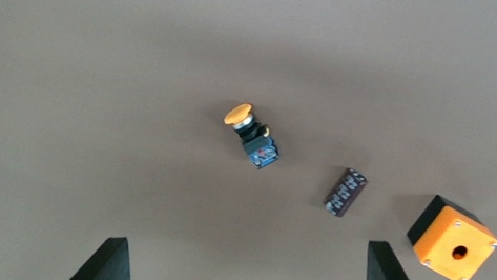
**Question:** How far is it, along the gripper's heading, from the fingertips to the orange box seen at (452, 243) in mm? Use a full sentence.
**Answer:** Measured along the approach axis, the fingertips are short of the orange box seen at (452, 243) by 335 mm.

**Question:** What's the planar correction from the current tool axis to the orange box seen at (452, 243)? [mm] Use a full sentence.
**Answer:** The alignment correction needed for the orange box seen at (452, 243) in the gripper frame is 236 mm to the right and 161 mm down.

